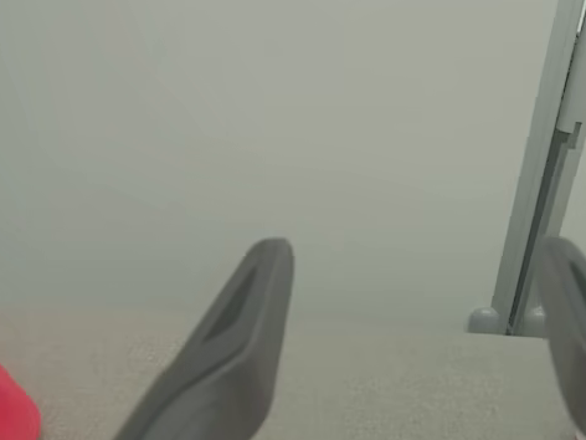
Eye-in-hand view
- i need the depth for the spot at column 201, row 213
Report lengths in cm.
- ~76.1 cm
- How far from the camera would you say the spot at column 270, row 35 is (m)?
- ~0.680 m
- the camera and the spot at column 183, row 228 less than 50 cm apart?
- No
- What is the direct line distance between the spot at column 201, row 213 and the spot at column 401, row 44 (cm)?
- ~30.7 cm
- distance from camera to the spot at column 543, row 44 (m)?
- ~0.650 m
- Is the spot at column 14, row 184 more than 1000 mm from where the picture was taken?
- No
